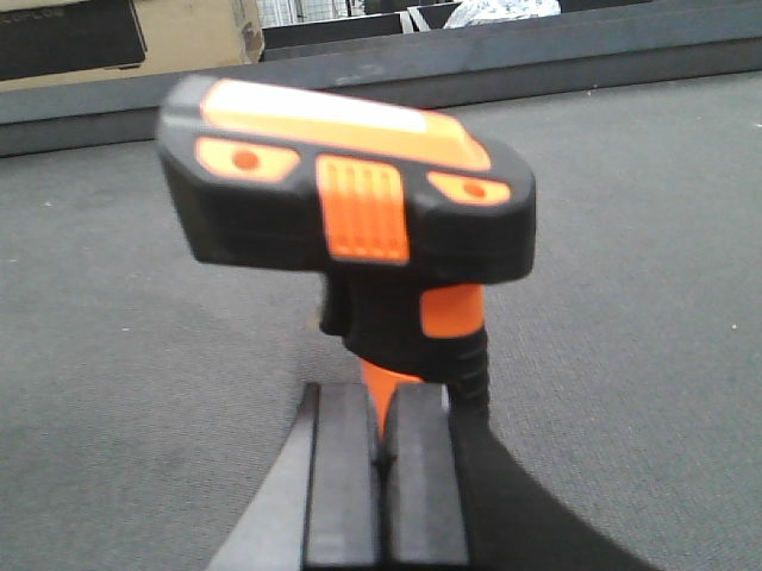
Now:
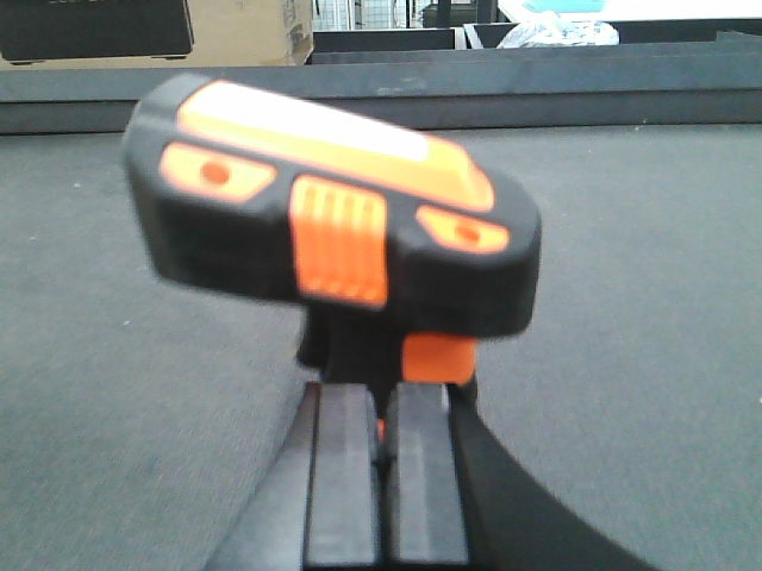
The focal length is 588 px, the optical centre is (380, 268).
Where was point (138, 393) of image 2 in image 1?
[150, 392]
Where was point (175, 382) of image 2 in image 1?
[185, 378]
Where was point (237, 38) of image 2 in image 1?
[190, 42]
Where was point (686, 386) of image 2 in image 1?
[665, 322]
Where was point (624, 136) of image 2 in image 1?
[578, 101]
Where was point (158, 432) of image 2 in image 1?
[177, 425]
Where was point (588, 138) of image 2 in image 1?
[544, 107]
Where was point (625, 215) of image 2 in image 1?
[589, 175]
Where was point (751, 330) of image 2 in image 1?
[718, 265]
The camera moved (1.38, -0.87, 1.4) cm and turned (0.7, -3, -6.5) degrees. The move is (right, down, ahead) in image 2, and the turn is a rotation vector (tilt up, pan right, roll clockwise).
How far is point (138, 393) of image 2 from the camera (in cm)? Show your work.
In image 1: (150, 392)
Lens distortion: small
Corrected for the turn = (150, 392) rotated by (-0.7, 3, 6.5) degrees = (172, 372)
Disparity in x = 172 - 138 = 34 px
Pixels from centre = 172 - 380 = -208 px
Depth = (focal length * move right - pixels from centre * move ahead) / disparity = (588 * 1.38 - (-208) * 1.4) / 34 = (811.44 - (-291.2)) / 34 = 1102.64 / 34 = 32.4 cm
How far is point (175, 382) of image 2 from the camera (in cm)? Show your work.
In image 1: (185, 378)
Lens distortion: small
Corrected for the turn = (185, 378) rotated by (-0.7, 3, 6.5) degrees = (207, 363)
Disparity in x = 207 - 175 = 32 px
Pixels from centre = 207 - 380 = -173 px
Depth = (focal length * move right - pixels from centre * move ahead) / disparity = (588 * 1.38 - (-173) * 1.4) / 32 = (811.44 - (-242.2)) / 32 = 1053.64 / 32 = 32.9 cm
